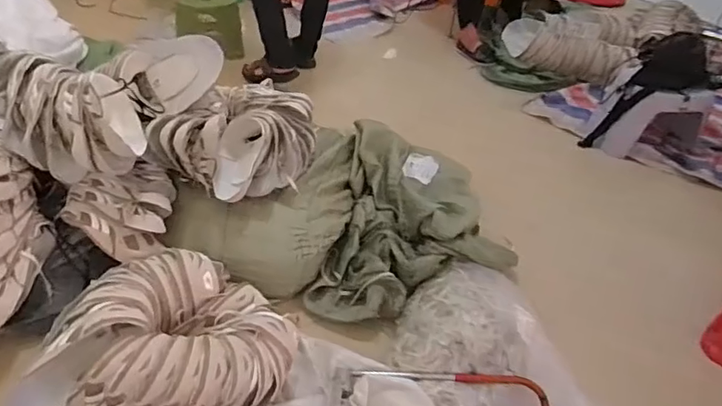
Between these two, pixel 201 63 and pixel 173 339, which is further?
pixel 201 63

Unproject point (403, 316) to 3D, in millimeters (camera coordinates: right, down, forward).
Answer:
(87, 246, 1190)

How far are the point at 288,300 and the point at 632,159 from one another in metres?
1.134

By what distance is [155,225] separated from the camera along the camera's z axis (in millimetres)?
1117

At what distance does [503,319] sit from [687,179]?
0.791 metres

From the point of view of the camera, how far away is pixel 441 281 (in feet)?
3.979

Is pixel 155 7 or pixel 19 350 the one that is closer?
pixel 19 350

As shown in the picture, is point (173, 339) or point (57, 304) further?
point (57, 304)

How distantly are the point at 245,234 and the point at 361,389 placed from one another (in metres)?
0.401

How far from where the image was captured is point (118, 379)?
83.3 cm

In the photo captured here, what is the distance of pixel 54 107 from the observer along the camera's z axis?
1054mm

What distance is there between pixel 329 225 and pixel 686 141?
3.772ft

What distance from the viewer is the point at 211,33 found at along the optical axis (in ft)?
6.255

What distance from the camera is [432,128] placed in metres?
2.070

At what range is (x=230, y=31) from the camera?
202.5 centimetres

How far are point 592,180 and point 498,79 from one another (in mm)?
528

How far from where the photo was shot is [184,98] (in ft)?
4.081

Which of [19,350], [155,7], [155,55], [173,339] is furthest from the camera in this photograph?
[155,7]

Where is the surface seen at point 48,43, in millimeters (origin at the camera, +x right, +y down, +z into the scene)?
(-1024, -525, 1642)

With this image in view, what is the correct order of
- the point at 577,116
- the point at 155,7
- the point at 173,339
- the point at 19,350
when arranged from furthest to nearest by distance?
1. the point at 155,7
2. the point at 577,116
3. the point at 19,350
4. the point at 173,339

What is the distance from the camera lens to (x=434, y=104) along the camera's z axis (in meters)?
2.090

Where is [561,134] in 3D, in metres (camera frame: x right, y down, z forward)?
(0.669, -0.234, 1.876)

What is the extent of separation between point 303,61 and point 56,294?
1296 millimetres
